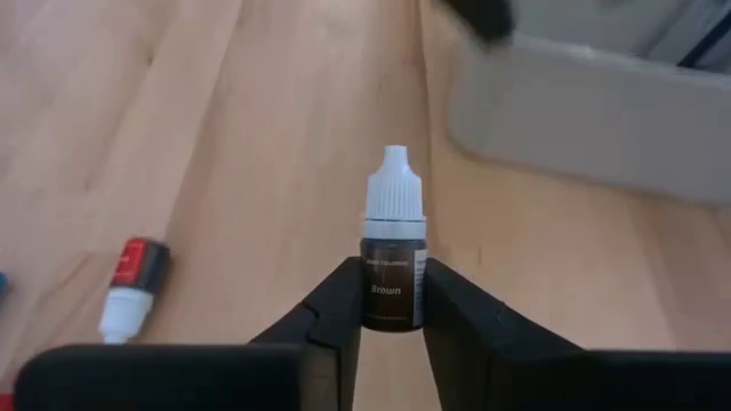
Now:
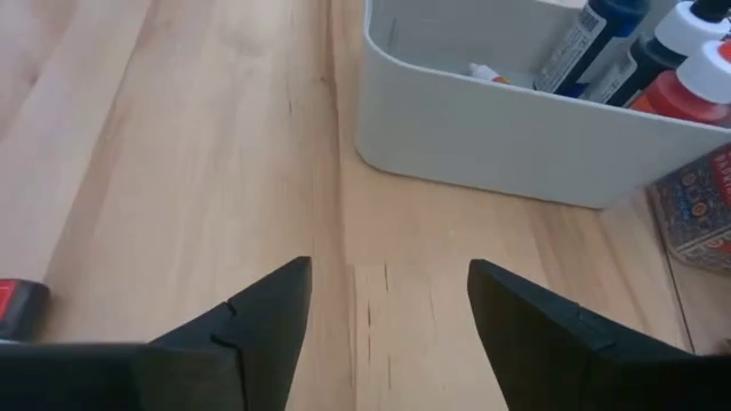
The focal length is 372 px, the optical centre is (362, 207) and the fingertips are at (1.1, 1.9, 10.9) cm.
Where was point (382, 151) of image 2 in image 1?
[479, 134]
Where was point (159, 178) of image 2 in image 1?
[260, 151]
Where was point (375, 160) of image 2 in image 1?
[469, 144]
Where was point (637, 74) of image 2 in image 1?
out of view
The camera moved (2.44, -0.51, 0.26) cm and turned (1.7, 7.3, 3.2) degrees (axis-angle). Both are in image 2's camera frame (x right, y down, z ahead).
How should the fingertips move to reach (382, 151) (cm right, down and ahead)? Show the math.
Same point in image 1: (479, 134)
Lens distortion: small
With the camera's turn undone = (479, 134) rotated by (-1.7, -7.3, -3.2) degrees = (424, 143)
Disparity in x = 424 - 382 = 42 px
Pixels from centre = 424 - 362 = 62 px
Depth = (focal length * move right - pixels from centre * move ahead) / disparity = (372 * 2.44 - 62 * 0.26) / 42 = (907.68 - 16.12) / 42 = 891.56 / 42 = 21.2 cm
Right of the camera = (x - centre x) * depth / focal length = (382 - 362) * 21.2 / 372 = 1.1 cm
Down from the camera = (y - centre y) * depth / focal length = (151 - 207) * 21.2 / 372 = -3.2 cm
From the fingertips = (right, down, depth) - fingertips = (1.1, -3.2, 21.2) - (1.1, 1.9, 10.9) = (0.0, -5.1, 10.3) cm
Between the fingers? no
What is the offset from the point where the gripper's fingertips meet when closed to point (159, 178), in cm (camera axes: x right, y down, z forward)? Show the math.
Same point in image 1: (260, 151)
Lens distortion: small
With the camera's turn undone = (260, 151) rotated by (-1.7, -7.3, -3.2) degrees = (205, 167)
Disparity in x = 205 - 159 = 46 px
Pixels from centre = 205 - 362 = -157 px
Depth = (focal length * move right - pixels from centre * move ahead) / disparity = (372 * 2.44 - (-157) * 0.26) / 46 = (907.68 - (-40.82)) / 46 = 948.5 / 46 = 20.6 cm
Right of the camera = (x - centre x) * depth / focal length = (159 - 362) * 20.6 / 372 = -11.2 cm
Down from the camera = (y - centre y) * depth / focal length = (178 - 207) * 20.6 / 372 = -1.6 cm
From the fingertips = (right, down, depth) - fingertips = (-11.2, -1.6, 20.6) - (1.1, 1.9, 10.9) = (-12.3, -3.5, 9.7) cm
Between the fingers? no
